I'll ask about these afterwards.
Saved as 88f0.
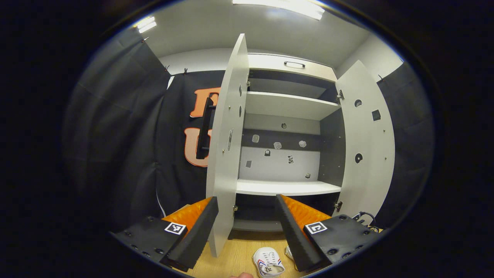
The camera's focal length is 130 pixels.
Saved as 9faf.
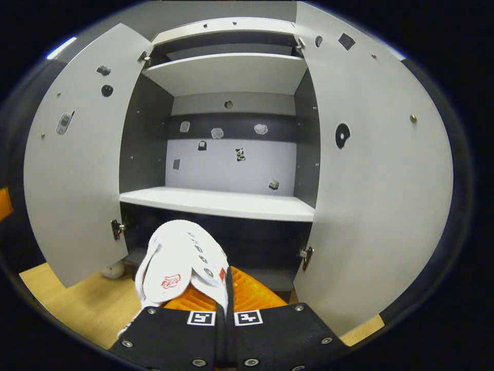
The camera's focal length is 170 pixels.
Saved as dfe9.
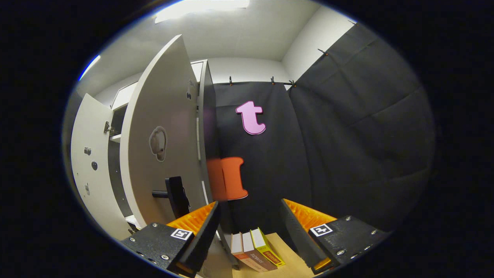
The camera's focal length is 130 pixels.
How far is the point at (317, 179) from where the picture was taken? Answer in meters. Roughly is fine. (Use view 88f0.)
roughly 0.63 m
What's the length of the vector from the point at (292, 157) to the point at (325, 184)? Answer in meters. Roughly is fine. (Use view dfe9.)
roughly 0.32 m
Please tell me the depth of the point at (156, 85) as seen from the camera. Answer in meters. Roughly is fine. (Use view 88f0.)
roughly 0.75 m
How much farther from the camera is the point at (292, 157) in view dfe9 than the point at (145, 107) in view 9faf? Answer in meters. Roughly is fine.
0.41 m
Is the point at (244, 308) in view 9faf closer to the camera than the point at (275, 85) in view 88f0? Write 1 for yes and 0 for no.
1
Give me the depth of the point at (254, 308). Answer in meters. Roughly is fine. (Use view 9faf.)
roughly 0.07 m
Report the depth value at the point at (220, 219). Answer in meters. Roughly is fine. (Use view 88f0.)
roughly 0.22 m
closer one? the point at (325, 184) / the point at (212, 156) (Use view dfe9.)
the point at (212, 156)
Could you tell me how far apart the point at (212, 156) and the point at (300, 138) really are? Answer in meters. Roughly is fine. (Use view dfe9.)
roughly 0.66 m
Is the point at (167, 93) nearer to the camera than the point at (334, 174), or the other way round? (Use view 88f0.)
the point at (334, 174)
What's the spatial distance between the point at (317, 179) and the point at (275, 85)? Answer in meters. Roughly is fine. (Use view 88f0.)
roughly 0.69 m
